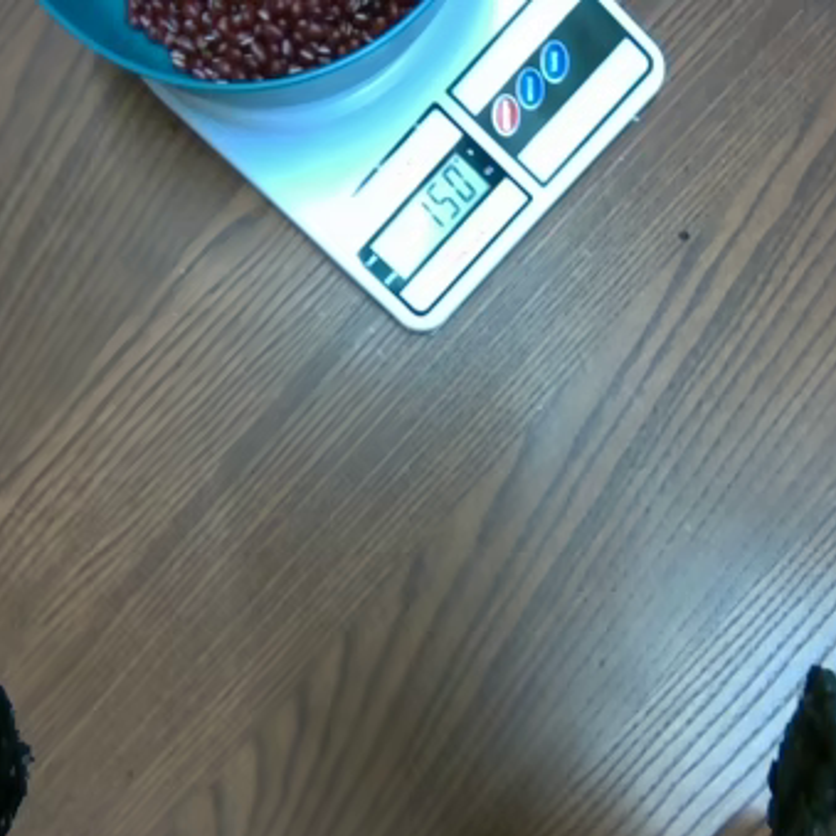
Relative to my fingers, the blue bowl at (117,50) is on my left.
Measured from the fingertips, the scale at (418,163) is 277 millimeters away.
The fingertips would draw level with the blue bowl at (117,50) after a forward move of 226 millimeters.
From the hand camera's perspective, the blue bowl at (117,50) is offset from the gripper centerline by 74 millimeters up.
